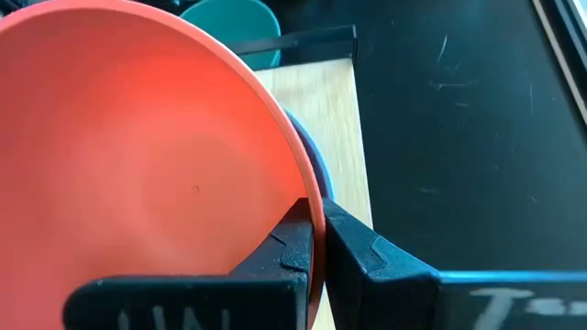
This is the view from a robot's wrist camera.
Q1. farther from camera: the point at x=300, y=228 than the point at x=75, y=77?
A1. no

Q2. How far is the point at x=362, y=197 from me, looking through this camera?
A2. 21.1 centimetres

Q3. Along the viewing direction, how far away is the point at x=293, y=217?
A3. 8.8 centimetres

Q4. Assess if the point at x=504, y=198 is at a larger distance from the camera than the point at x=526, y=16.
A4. no

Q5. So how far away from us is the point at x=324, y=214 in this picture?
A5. 9.2 centimetres

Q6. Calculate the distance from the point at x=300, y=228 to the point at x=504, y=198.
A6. 34.3 centimetres

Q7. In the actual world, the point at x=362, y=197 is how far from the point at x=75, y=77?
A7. 17.3 centimetres

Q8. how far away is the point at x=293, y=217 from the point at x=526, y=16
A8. 47.8 centimetres

